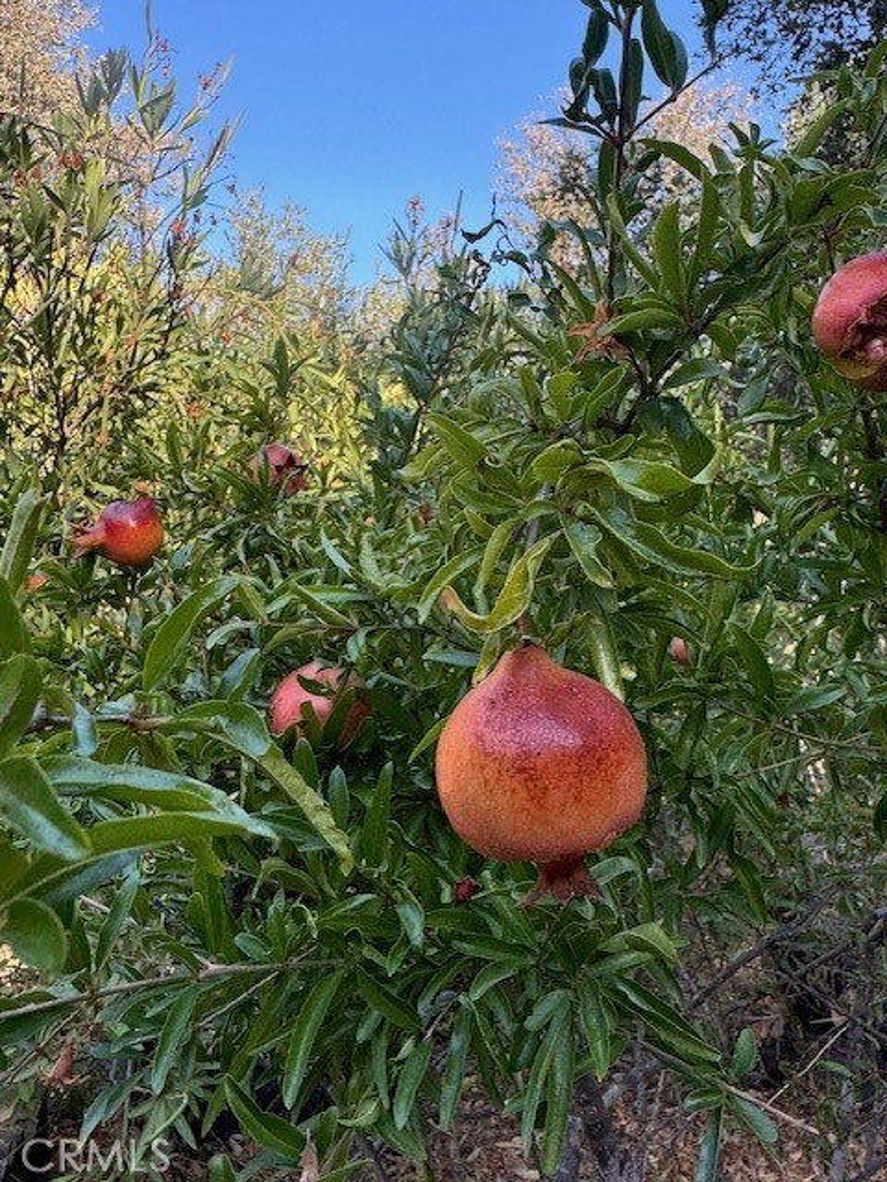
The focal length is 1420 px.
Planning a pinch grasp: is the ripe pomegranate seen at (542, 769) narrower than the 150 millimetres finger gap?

Yes.

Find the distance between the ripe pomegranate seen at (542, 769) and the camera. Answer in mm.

542 millimetres.

